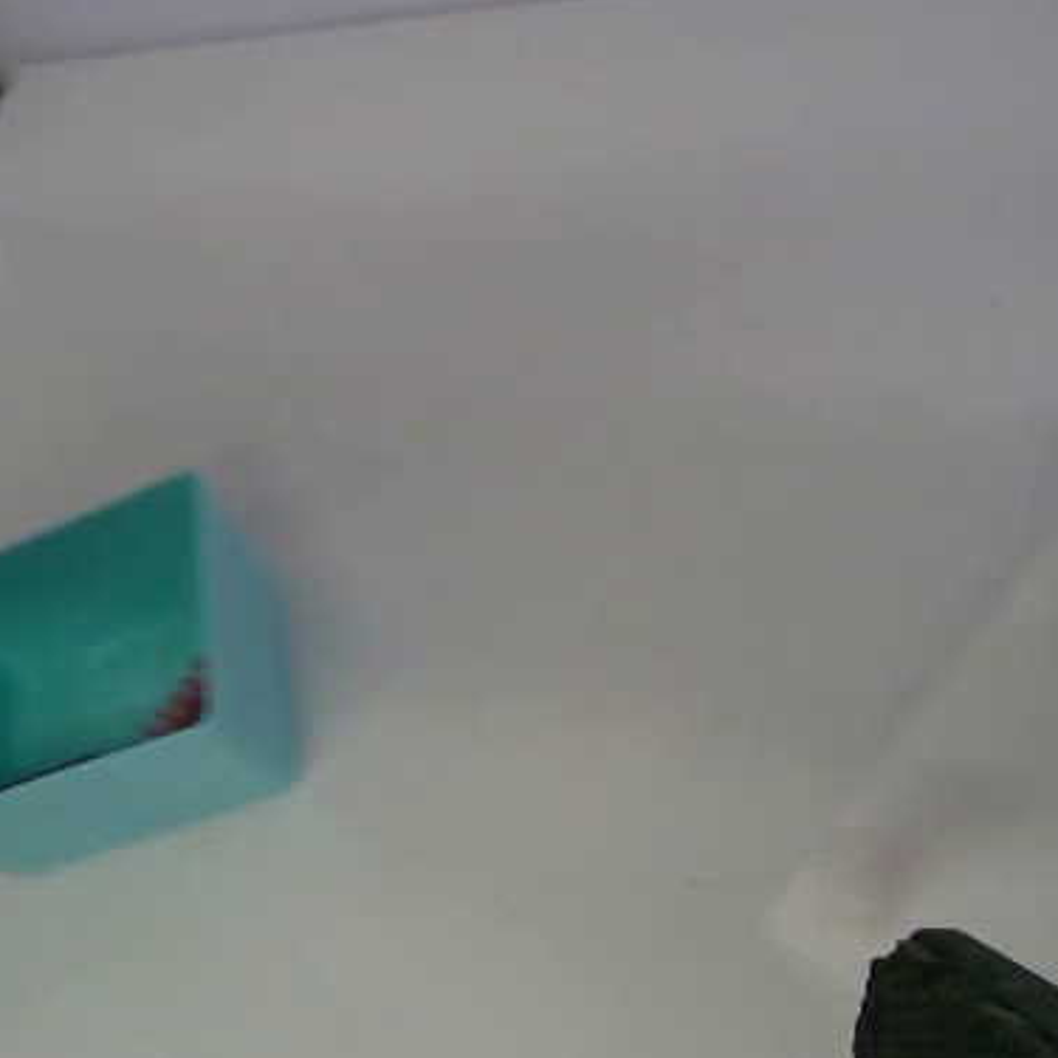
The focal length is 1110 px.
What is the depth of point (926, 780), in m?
0.317
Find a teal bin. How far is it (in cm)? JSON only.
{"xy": [83, 698], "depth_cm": 45.9}
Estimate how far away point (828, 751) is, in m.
0.335
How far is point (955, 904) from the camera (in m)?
0.298
